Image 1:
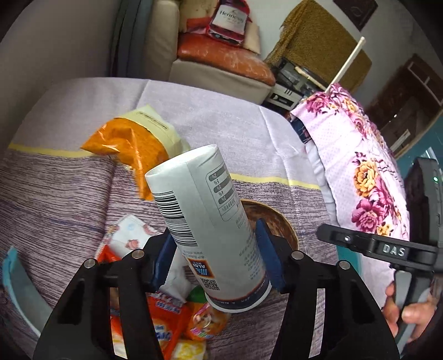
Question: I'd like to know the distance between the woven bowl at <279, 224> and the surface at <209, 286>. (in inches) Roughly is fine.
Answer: About 4 inches.

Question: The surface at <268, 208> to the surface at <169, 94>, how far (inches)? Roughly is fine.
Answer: About 10 inches.

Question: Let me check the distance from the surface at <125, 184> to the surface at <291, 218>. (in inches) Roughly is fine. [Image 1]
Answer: About 9 inches.

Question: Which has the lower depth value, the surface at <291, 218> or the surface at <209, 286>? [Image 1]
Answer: The surface at <209, 286>.

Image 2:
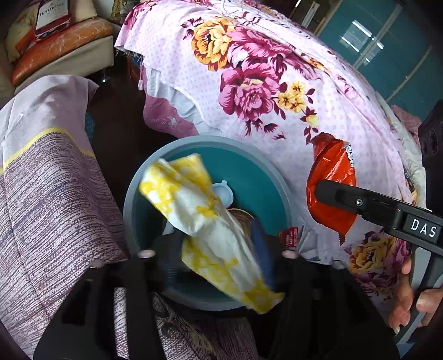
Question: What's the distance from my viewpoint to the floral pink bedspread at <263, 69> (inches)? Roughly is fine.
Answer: About 9 inches.

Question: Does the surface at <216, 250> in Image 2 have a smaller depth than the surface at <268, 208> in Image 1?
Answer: Yes.

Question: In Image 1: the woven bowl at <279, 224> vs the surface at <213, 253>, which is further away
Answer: The woven bowl at <279, 224>.

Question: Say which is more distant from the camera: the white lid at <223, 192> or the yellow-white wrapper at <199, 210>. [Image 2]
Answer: The white lid.

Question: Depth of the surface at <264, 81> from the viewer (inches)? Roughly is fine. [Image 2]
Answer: About 9 inches.

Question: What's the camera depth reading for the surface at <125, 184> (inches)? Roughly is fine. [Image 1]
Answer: About 7 inches.

